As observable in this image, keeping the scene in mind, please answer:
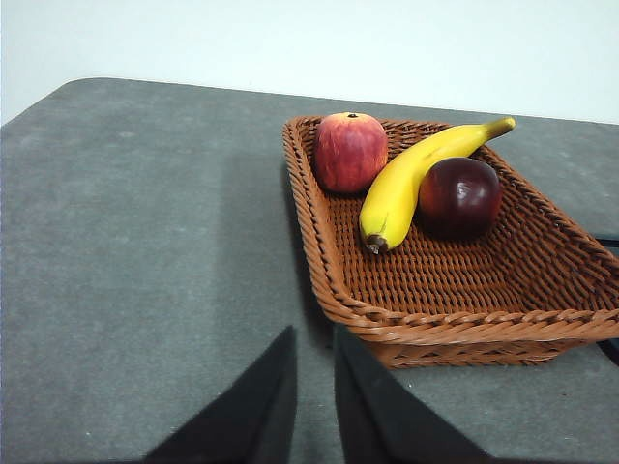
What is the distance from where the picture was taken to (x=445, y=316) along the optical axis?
217mm

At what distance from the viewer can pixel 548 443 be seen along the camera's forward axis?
235mm

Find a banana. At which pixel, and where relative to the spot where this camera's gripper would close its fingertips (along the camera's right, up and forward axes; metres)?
(406,178), offset (0.075, 0.075, 0.245)

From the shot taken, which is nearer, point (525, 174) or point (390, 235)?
point (390, 235)

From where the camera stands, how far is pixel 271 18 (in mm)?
646

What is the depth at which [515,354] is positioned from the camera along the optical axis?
26.5 centimetres

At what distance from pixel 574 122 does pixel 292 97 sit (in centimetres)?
48.4

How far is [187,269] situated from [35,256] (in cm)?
10.5

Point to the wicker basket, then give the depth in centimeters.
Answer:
(435, 280), 32.6 centimeters

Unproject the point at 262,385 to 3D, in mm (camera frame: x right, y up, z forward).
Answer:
(-11, -31, 88)

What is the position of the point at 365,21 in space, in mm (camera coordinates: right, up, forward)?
(72, 315, 659)

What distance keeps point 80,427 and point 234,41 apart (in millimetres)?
588

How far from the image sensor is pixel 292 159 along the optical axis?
0.354m

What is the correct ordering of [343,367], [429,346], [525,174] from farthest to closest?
[525,174]
[429,346]
[343,367]

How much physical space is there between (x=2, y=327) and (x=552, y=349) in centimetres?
32.4

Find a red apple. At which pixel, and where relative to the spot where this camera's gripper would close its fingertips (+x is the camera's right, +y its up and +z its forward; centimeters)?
[350,151], offset (2.8, 10.0, 25.6)

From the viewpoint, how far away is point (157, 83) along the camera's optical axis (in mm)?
678

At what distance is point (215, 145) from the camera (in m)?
0.510

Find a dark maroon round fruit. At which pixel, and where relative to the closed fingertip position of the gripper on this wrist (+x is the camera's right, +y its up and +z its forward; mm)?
(459, 193), offset (109, 59, 215)

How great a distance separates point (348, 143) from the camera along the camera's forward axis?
1.241ft

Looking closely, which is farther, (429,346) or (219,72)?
(219,72)
